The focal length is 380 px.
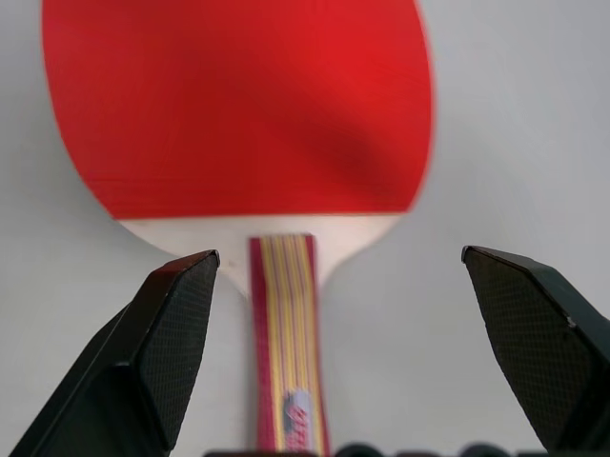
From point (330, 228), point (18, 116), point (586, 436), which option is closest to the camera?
point (586, 436)

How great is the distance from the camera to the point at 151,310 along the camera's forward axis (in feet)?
0.221

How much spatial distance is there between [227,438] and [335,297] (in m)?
0.069

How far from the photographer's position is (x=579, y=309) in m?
0.066

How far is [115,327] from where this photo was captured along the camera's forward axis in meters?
0.065

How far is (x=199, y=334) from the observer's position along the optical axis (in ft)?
0.289

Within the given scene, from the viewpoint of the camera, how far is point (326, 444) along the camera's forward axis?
152 millimetres

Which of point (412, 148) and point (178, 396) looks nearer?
point (178, 396)

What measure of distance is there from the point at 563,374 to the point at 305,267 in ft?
0.332

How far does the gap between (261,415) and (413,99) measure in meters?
0.161

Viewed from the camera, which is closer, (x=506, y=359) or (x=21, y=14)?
(x=506, y=359)

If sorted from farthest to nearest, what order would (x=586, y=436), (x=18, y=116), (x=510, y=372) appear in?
(x=18, y=116) > (x=510, y=372) > (x=586, y=436)

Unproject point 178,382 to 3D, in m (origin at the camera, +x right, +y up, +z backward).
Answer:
(-0.024, -0.030, -0.074)

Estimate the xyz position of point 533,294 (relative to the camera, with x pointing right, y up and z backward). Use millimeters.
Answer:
(45, -13, -73)

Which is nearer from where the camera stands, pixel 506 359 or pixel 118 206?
pixel 506 359

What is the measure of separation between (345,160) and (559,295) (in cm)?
11.3

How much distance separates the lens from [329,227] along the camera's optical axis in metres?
0.164

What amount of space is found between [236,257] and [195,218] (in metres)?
0.021

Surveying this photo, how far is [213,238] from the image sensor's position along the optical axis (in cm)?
14.4

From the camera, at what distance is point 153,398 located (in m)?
0.063

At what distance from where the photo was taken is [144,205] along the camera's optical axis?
135 millimetres

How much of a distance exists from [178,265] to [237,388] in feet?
0.252

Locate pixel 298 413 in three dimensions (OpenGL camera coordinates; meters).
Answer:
(-0.001, -0.074, -0.149)
